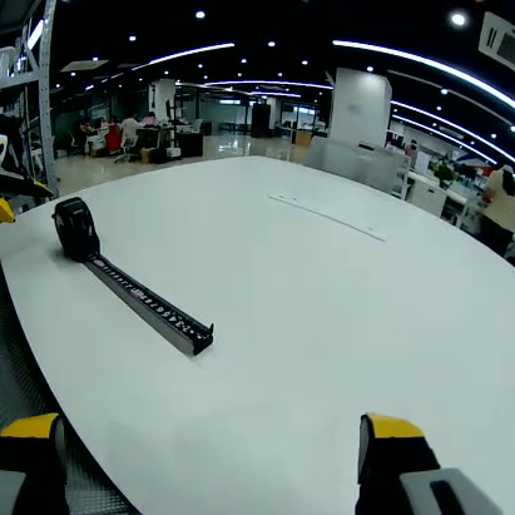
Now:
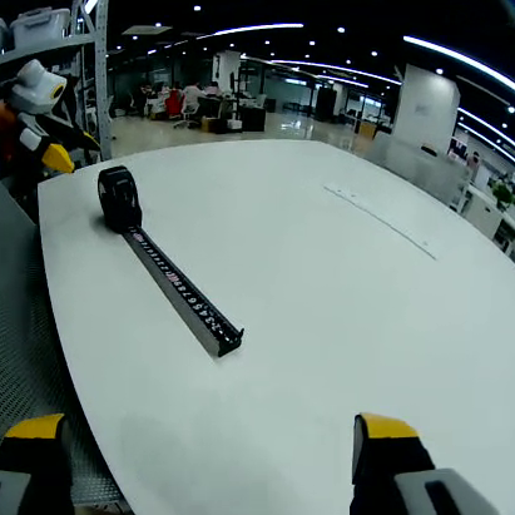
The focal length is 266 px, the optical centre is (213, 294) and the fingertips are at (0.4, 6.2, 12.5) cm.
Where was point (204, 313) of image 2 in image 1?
[174, 319]
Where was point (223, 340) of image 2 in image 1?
[196, 339]
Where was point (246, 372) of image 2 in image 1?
[223, 368]
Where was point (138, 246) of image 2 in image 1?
[100, 271]
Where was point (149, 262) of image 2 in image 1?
[113, 283]
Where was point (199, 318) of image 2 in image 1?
[170, 324]
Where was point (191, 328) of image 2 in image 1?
[162, 334]
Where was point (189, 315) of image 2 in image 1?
[159, 322]
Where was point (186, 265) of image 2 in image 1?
[147, 281]
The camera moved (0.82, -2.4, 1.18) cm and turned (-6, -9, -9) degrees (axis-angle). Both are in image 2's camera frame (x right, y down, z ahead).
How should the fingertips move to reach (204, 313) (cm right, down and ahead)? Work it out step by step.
Same point in image 1: (174, 319)
Lens distortion: small
Without the rotation = (174, 319) rotated by (6, 9, 9) degrees = (215, 288)
Disparity in y = 288 - 313 = -25 px
Pixels from centre = 288 - 294 = -6 px
Depth = (focal length * move down - pixels from centre * move ahead) / disparity = (266 * (-2.4) - (-6) * 1.18) / (-25) = (-638.4 - (-7.08)) / (-25) = -631.32 / (-25) = 25.3 cm
Right of the camera = (x - centre x) * depth / focal length = (204 - 213) * 25.3 / 266 = -0.9 cm
Down from the camera = (y - centre y) * depth / focal length = (313 - 294) * 25.3 / 266 = 1.8 cm
Offset = (right, down, depth) - fingertips = (-0.9, 1.8, 25.3) - (0.4, 6.2, 12.5) = (-1.3, -4.4, 12.8) cm
Between the fingers? no
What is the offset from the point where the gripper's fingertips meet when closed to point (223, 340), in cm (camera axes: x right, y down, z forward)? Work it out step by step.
Same point in image 1: (196, 339)
Lens distortion: small
Without the rotation = (196, 339) rotated by (6, 9, 9) degrees = (233, 311)
Disparity in y = 311 - 340 = -29 px
Pixels from centre = 311 - 294 = 17 px
Depth = (focal length * move down - pixels from centre * move ahead) / disparity = (266 * (-2.4) - 17 * 1.18) / (-29) = (-638.4 - 20.06) / (-29) = -658.46 / (-29) = 22.7 cm
Right of the camera = (x - centre x) * depth / focal length = (223 - 213) * 22.7 / 266 = 0.9 cm
Down from the camera = (y - centre y) * depth / focal length = (340 - 294) * 22.7 / 266 = 3.9 cm
Offset = (right, down, depth) - fingertips = (0.9, 3.9, 22.7) - (0.4, 6.2, 12.5) = (0.5, -2.3, 10.2) cm
Between the fingers? no
